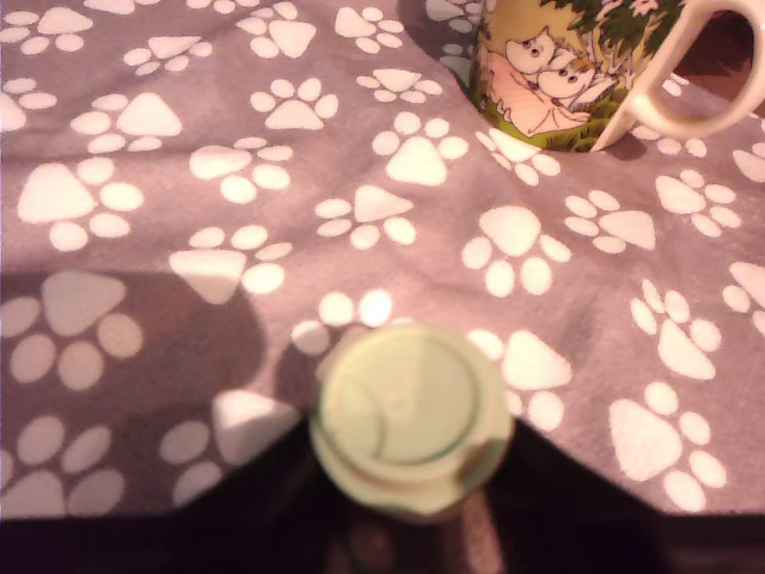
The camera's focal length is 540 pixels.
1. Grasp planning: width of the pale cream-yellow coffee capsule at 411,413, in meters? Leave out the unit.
0.033
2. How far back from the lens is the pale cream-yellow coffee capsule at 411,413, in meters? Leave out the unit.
0.089
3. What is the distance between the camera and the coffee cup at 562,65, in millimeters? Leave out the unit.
180
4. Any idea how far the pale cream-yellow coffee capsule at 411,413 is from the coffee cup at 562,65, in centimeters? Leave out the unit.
14.2
